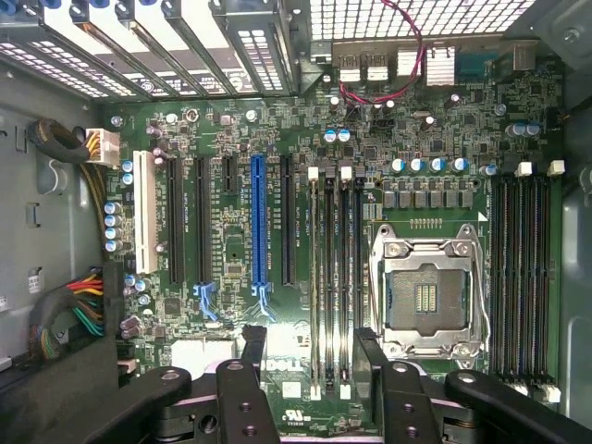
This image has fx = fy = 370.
* **width of the CPU socket at (428, 314) in scene:** 8 centimetres
* **distance the CPU socket at (428, 314) to the motherboard at (313, 216):** 11 centimetres
